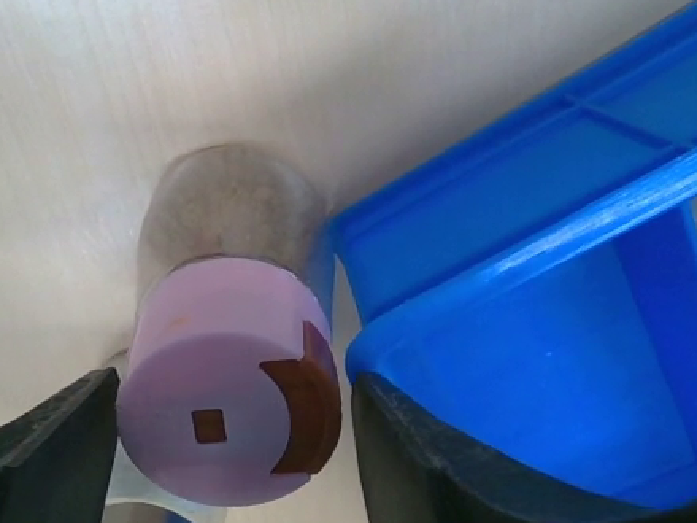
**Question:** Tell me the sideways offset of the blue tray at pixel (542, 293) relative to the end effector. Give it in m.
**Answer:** 0.111 meters to the right

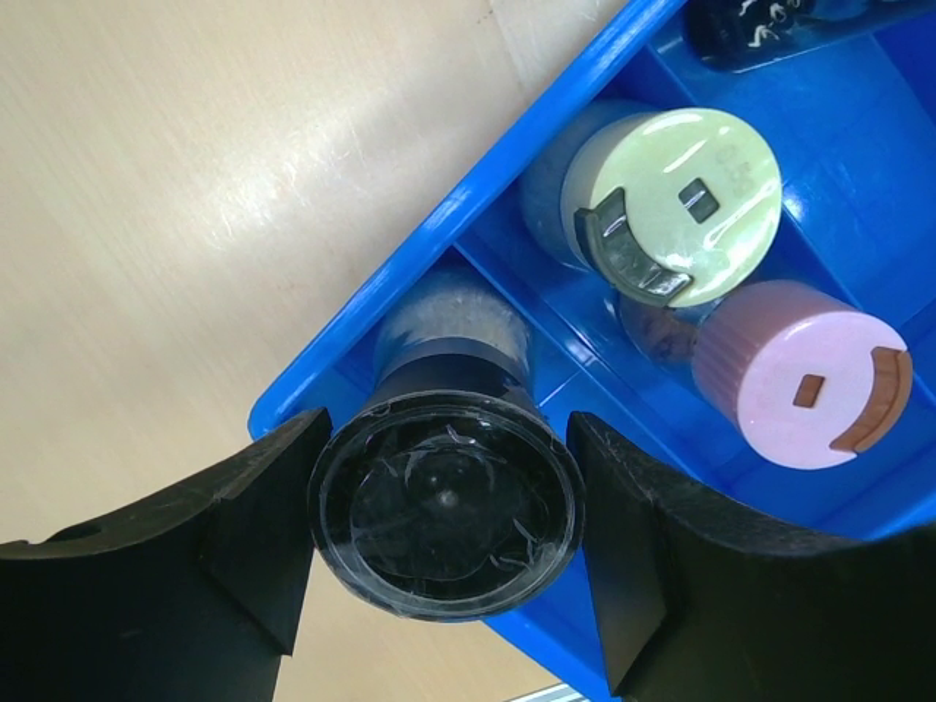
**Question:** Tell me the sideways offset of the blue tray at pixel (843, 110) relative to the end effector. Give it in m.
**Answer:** 0.156 meters to the right

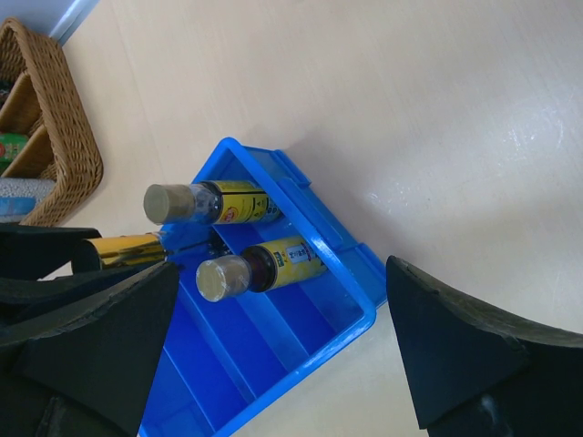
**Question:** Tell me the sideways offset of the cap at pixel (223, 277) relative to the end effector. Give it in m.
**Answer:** 0.039 meters to the left

